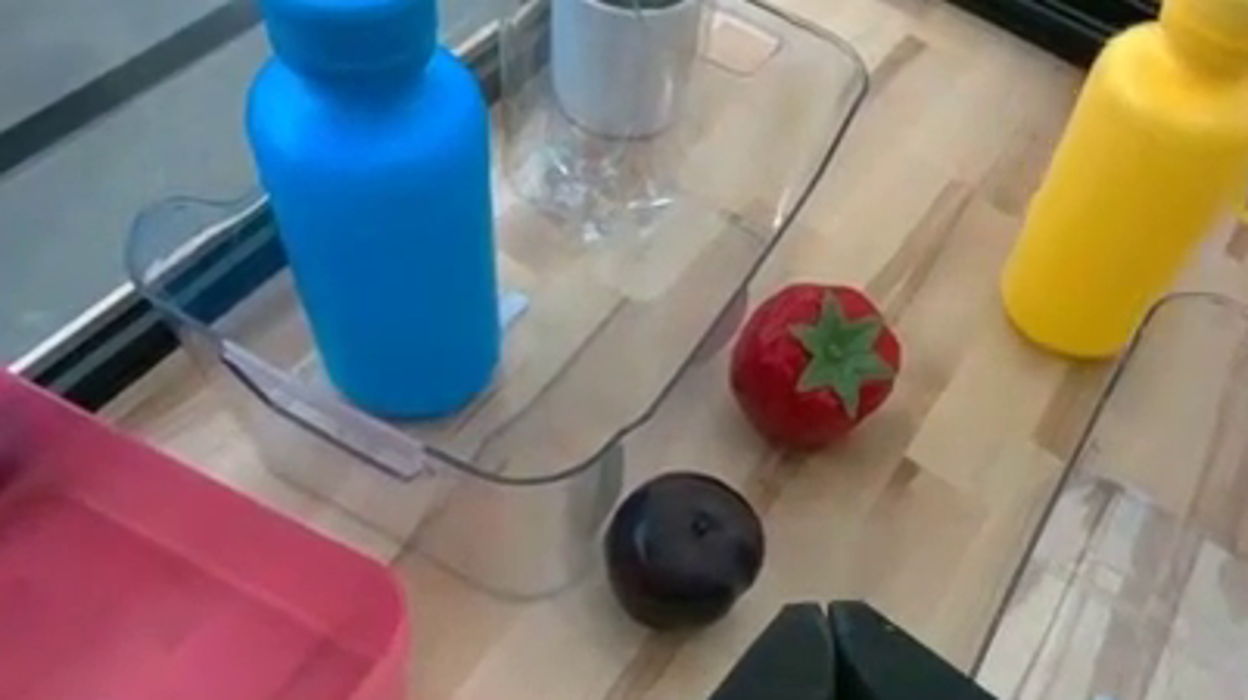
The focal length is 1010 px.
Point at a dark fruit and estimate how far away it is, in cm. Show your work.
Position in the image: (683, 536)
Endpoints: (624, 608), (736, 496)
Apparent size = √((736 - 624)² + (608 - 496)²) = 158 px
Physical size ≈ 5.6 cm
Depth = focal length × physical size / apparent size = 1010 × 5.6 / 158 = 35.8 cm
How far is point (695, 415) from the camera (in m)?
0.43
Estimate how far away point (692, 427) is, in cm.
43.1
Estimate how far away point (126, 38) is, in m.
1.71
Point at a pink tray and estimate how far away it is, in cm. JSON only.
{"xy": [66, 661], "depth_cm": 34.0}
